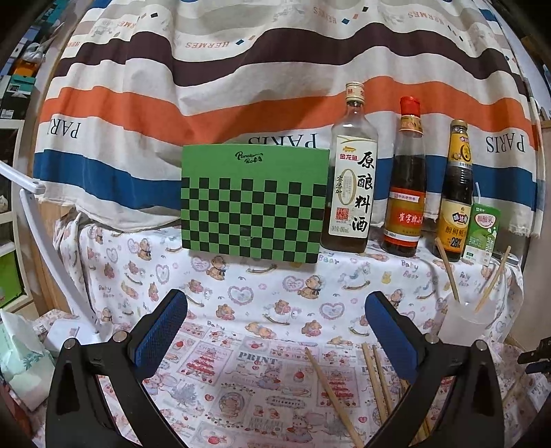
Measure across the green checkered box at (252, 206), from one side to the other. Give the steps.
Physical size ≈ 13.2 cm
Edge pixels: (249, 257), (256, 144)
Apparent size = √((256 - 249)² + (257 - 144)²) = 113 px
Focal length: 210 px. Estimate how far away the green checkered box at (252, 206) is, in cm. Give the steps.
Depth = focal length × physical size / apparent size = 210 × 13.2 / 113 = 24.5 cm
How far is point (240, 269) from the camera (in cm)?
28.0
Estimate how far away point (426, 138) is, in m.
0.273
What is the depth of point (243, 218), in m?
0.243
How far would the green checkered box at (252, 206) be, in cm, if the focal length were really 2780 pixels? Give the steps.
Depth = focal length × physical size / apparent size = 2780 × 13.2 / 113 = 324.7 cm
